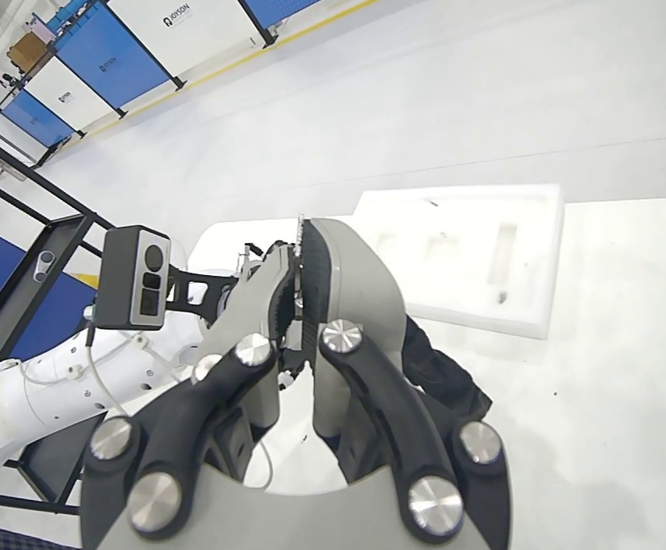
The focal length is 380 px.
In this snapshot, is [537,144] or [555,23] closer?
[537,144]

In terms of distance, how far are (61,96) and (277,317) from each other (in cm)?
574.2

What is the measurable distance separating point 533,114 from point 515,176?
299 millimetres

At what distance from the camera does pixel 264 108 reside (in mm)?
2560

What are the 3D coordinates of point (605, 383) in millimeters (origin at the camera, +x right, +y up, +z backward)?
(286, -116, -404)

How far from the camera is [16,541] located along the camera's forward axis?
0.73m

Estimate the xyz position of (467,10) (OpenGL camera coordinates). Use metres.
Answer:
(0.724, 1.423, -1.926)

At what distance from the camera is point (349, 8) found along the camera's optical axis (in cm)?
270.8

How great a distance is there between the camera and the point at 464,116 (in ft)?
5.10

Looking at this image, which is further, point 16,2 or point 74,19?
point 16,2

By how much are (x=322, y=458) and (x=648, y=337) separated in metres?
0.41

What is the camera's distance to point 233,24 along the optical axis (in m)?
3.12

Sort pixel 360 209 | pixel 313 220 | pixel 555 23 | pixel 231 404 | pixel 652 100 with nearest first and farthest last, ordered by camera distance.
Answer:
pixel 231 404 < pixel 313 220 < pixel 360 209 < pixel 652 100 < pixel 555 23

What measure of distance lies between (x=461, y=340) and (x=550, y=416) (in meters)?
0.13

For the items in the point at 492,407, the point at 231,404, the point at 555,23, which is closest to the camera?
the point at 231,404

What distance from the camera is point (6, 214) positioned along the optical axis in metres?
3.83

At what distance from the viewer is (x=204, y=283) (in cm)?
32.0

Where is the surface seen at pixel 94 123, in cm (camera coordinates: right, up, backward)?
(-330.0, 205.1, -472.8)

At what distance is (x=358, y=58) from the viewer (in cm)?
225.1

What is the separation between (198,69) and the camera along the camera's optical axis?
149.23 inches

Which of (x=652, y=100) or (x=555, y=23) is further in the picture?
(x=555, y=23)

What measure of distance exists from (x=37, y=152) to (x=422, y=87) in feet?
17.66

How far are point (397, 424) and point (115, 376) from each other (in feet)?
1.24
